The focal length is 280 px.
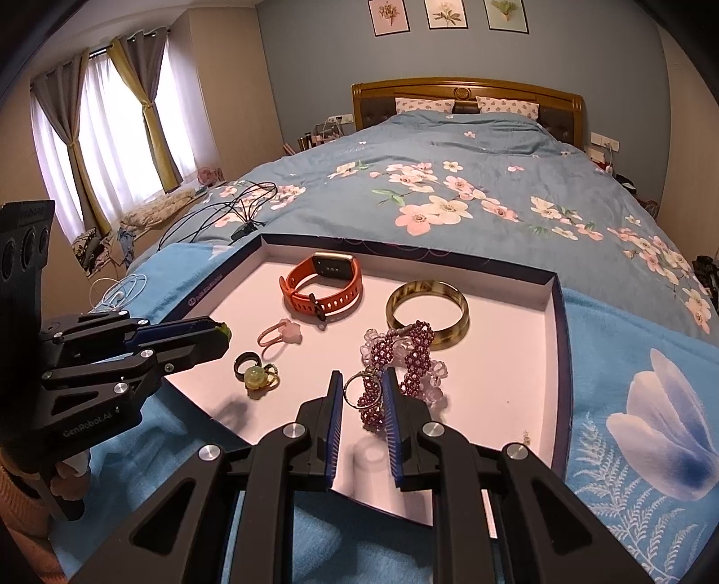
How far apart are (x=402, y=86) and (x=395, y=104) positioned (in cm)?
18.3

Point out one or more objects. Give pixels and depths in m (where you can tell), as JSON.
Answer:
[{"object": "black ring", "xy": [246, 362]}, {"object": "orange smartwatch", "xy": [324, 283], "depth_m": 0.250}, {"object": "shallow white tray", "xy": [508, 387], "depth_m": 0.149}, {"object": "purple bead bracelet", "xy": [405, 355]}, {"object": "amber bangle", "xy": [427, 310]}, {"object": "metal ring", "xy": [360, 391]}]

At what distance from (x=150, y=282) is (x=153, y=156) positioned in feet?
7.65

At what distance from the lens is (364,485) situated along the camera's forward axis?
0.400 feet

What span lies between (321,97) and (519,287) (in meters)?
2.65

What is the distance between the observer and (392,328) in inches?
7.62

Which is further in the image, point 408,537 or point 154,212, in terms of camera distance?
point 154,212

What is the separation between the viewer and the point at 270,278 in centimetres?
27.1

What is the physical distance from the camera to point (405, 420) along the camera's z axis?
3.39 inches

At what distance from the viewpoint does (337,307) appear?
214 millimetres

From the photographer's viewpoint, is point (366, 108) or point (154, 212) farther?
point (366, 108)

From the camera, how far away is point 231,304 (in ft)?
0.82

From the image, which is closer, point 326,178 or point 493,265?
point 493,265

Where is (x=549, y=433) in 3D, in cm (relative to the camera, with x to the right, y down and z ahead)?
(10.2, 6.7, 11.4)

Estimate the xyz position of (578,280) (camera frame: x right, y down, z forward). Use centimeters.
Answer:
(31.7, -4.4, 31.0)

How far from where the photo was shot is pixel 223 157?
1.93m

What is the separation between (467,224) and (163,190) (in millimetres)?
2555

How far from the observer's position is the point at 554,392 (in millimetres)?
128
